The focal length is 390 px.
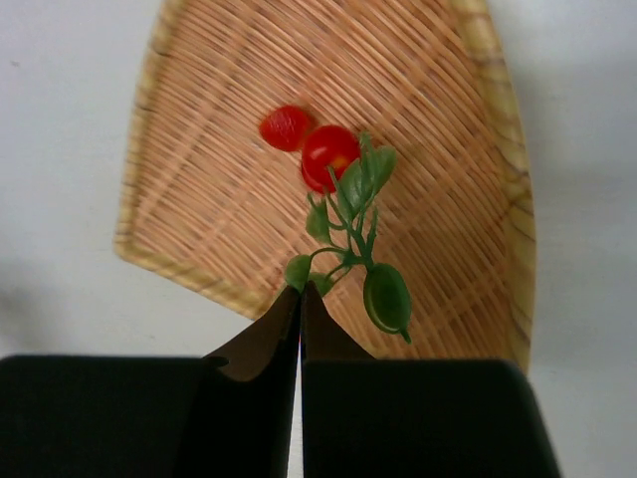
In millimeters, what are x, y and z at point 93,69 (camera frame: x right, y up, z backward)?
(-138, 107, -235)

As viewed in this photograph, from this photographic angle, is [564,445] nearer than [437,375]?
No

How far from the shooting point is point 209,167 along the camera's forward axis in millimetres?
215

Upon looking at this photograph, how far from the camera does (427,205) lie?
17.4 centimetres

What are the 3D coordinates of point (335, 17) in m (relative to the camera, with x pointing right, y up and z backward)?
(0.007, 0.093, -0.158)

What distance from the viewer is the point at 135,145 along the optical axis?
210mm

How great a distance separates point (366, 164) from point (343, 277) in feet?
0.23

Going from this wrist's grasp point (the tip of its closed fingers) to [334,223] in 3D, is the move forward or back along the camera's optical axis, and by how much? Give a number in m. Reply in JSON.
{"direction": "forward", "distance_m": 0.027}

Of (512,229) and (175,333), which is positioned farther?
(175,333)

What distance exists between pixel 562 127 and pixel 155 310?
0.984ft

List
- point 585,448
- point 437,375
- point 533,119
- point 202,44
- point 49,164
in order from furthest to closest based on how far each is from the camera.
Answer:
point 49,164 → point 585,448 → point 202,44 → point 533,119 → point 437,375

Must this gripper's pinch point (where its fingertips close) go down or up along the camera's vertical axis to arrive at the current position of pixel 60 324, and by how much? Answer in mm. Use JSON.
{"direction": "down", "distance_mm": 65}

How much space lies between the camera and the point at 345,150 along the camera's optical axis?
164 mm

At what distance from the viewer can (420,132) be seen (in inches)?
6.49

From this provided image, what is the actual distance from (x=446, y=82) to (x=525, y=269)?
0.07 meters

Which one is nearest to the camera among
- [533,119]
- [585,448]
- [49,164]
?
[533,119]

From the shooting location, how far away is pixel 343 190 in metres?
0.16

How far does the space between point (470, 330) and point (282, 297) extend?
0.09 meters

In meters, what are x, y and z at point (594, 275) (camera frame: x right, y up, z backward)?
(0.125, -0.014, -0.175)

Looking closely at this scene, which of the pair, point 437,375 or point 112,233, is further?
point 112,233

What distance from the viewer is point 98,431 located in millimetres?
30

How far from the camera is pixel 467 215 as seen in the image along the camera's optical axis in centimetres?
16.0

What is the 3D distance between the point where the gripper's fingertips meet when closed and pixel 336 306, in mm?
63

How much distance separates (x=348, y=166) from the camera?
0.532 feet

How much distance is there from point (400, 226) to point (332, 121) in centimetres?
5.9

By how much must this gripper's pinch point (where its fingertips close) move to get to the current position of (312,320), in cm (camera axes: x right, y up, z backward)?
(0.5, -0.3, 4.7)

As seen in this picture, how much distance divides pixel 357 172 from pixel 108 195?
0.680 feet
